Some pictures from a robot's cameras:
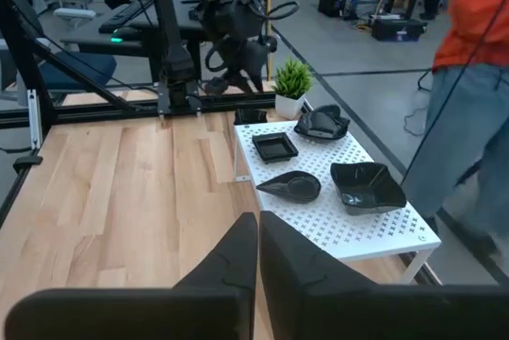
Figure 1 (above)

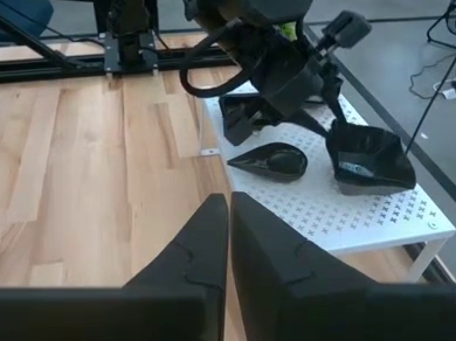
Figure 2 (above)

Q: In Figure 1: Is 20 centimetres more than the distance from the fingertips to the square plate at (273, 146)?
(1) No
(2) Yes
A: 1
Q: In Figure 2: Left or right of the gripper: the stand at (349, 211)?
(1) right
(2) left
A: 1
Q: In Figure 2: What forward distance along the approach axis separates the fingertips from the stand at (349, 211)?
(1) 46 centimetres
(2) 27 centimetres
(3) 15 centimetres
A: 2
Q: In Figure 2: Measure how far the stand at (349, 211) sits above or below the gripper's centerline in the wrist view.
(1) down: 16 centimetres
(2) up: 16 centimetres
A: 1
